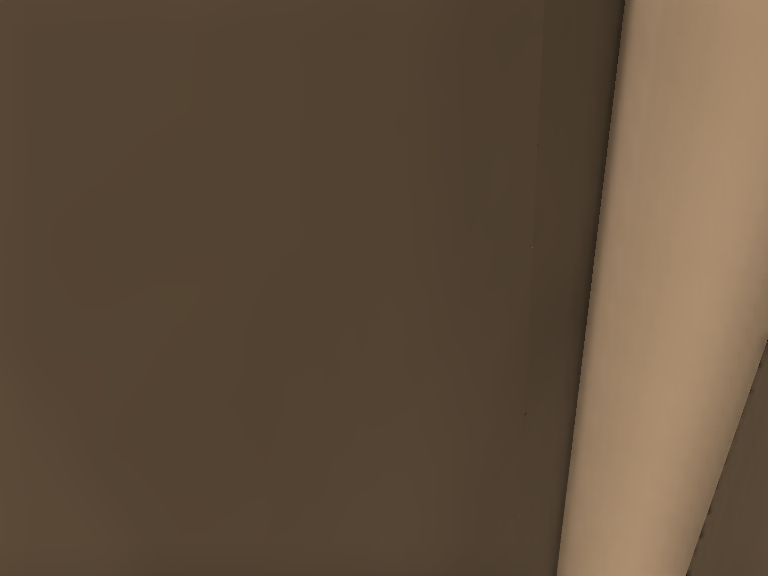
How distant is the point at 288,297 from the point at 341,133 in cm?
4.0

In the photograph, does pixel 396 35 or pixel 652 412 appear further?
pixel 652 412

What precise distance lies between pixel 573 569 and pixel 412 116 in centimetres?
53.8

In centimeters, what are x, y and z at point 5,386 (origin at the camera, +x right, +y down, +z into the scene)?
(-5.7, 1.5, 9.5)

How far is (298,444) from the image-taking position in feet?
0.546

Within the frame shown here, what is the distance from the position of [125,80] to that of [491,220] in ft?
0.521

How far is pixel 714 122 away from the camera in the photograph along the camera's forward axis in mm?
305

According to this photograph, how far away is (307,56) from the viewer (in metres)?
0.130

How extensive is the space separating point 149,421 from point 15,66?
0.067 meters

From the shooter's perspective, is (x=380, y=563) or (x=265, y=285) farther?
(x=380, y=563)

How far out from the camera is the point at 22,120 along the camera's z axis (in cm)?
8.7

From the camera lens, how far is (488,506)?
337 mm

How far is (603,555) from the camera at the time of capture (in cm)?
54.2

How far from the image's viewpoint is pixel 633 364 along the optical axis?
0.412 metres

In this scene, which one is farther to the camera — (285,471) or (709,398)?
(709,398)

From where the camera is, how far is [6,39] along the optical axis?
0.082 meters

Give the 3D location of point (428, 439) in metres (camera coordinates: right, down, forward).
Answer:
(0.017, 0.058, 0.241)

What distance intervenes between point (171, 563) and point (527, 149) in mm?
188

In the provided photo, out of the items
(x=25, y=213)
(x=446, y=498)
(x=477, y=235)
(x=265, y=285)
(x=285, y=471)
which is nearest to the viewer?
(x=25, y=213)

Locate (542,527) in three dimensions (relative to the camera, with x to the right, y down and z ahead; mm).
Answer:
(121, 182, 478)

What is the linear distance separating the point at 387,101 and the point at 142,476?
103mm

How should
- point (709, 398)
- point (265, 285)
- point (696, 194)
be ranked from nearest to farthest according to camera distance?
point (265, 285)
point (696, 194)
point (709, 398)

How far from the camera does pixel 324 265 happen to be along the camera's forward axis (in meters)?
0.155
